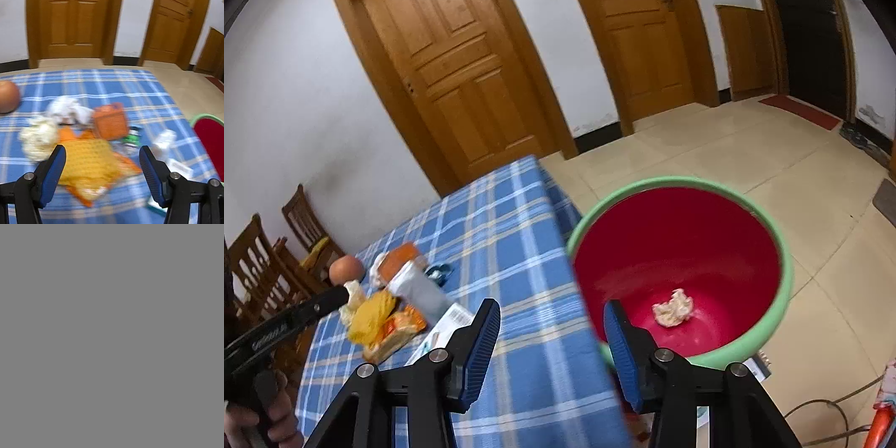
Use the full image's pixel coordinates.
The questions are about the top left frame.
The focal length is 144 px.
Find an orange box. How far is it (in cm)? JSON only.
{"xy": [111, 121], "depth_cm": 20.8}
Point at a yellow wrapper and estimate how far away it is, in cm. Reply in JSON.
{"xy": [91, 161], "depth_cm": 17.5}
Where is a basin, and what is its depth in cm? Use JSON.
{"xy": [220, 150], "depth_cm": 36.2}
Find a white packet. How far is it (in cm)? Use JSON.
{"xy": [164, 143], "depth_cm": 16.8}
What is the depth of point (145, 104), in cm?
32.5
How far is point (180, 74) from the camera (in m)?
1.87
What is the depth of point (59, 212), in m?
0.15
